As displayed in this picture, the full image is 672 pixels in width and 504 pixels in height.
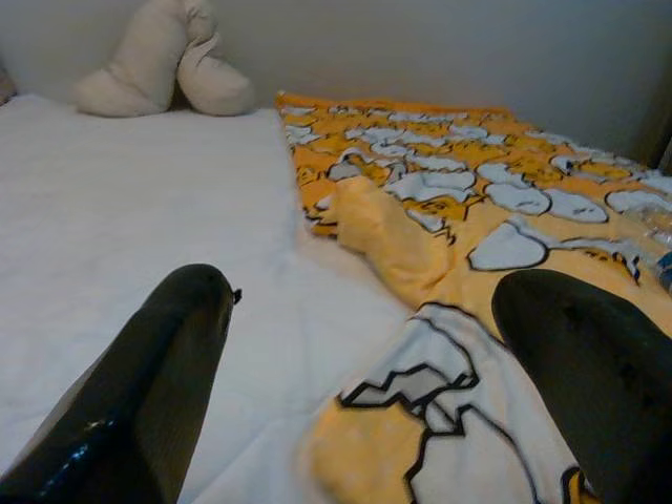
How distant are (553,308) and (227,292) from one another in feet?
0.23

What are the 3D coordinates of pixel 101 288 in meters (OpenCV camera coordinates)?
(-0.248, 0.042, 0.452)

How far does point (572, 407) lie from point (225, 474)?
0.921 feet

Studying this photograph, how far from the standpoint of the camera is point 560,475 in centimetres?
30.6

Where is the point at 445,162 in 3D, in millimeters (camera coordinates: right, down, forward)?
(230, -179, 879)

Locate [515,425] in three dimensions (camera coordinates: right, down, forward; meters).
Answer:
(0.138, 0.135, 0.324)

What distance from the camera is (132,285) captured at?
46.1 centimetres

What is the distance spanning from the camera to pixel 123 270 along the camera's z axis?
1.591 feet

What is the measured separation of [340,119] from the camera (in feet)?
3.83

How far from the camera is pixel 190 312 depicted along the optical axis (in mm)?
77

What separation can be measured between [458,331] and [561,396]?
321mm

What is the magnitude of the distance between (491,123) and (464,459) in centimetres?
113.4

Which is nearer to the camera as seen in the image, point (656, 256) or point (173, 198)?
point (656, 256)

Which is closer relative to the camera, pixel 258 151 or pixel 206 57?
pixel 258 151

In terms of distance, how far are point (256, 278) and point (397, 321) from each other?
0.547 feet

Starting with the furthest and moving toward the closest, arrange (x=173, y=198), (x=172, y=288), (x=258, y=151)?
1. (x=258, y=151)
2. (x=173, y=198)
3. (x=172, y=288)

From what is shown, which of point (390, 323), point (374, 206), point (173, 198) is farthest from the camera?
point (173, 198)

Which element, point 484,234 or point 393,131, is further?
point 393,131

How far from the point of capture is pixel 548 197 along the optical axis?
2.360 ft

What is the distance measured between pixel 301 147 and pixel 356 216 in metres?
0.44

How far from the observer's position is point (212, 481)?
0.965ft

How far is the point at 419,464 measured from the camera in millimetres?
299

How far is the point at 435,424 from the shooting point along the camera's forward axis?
0.32 metres
